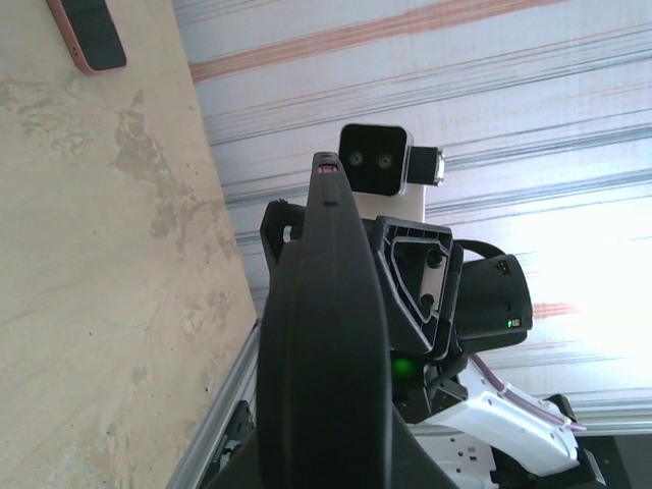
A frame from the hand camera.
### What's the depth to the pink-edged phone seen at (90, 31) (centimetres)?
~37.4 centimetres

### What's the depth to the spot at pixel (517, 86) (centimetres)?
~61.3 centimetres

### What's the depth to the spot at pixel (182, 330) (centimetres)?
~47.9 centimetres

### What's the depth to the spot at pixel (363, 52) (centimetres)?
~62.1 centimetres

